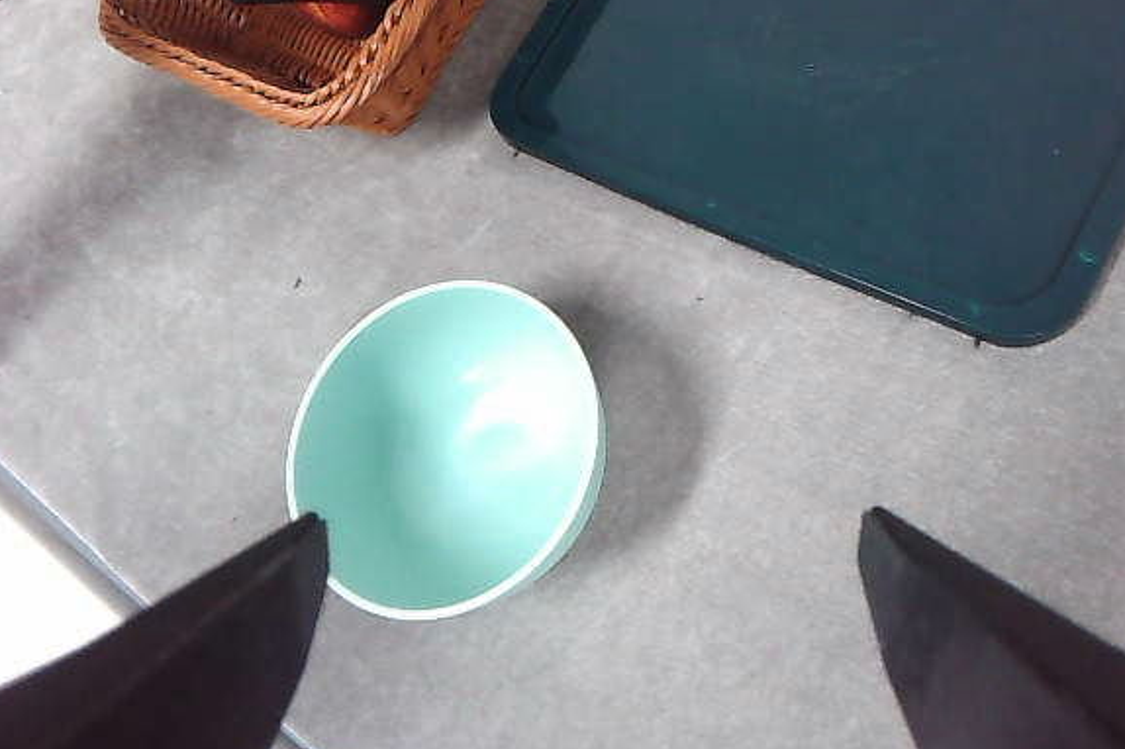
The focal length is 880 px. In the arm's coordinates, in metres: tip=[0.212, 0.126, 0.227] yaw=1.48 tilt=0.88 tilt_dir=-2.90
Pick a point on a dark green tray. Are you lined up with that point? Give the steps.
Dark green tray: pixel (924, 108)
Spot straight below the gripper: (810, 668)
Error right in the picture ~ 0.066 m
Error up in the picture ~ 0.204 m
Picture right, in the arm's axes = (cos(yaw), sin(yaw)) = (cos(1.48), sin(1.48)) = (0.091, 0.996)
Picture up, in the arm's axes = (-sin(yaw), cos(yaw)) = (-0.996, 0.091)
Move = error right * picture right + error up * picture up = 0.066 * (0.091, 0.996) + 0.204 * (-0.996, 0.091) = (-0.197, 0.084) m
Goal = tip + move = (0.212, 0.126) + (-0.197, 0.084) = (0.015, 0.210) m
Distance to move = sqrt((-0.197)**2 + 0.084**2) = 0.214 m
Lined up (within 0.02 m)? 0.214 >= 0.02, so no
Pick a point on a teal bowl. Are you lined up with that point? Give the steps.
Teal bowl: pixel (445, 455)
Spot straight below the gripper: (810, 668)
Error right in the picture ~ -0.137 m
Error up in the picture ~ 0.082 m
Picture right, in the arm's axes = (cos(yaw), sin(yaw)) = (cos(1.48), sin(1.48)) = (0.091, 0.996)
Picture up, in the arm's axes = (-sin(yaw), cos(yaw)) = (-0.996, 0.091)
Move = error right * picture right + error up * picture up = -0.137 * (0.091, 0.996) + 0.082 * (-0.996, 0.091) = (-0.094, -0.129) m
Goal = tip + move = (0.212, 0.126) + (-0.094, -0.129) = (0.118, -0.003) m
Distance to move = sqrt((-0.094)**2 + (-0.129)**2) = 0.160 m
Lined up (within 0.02 m)? 0.160 >= 0.02, so no
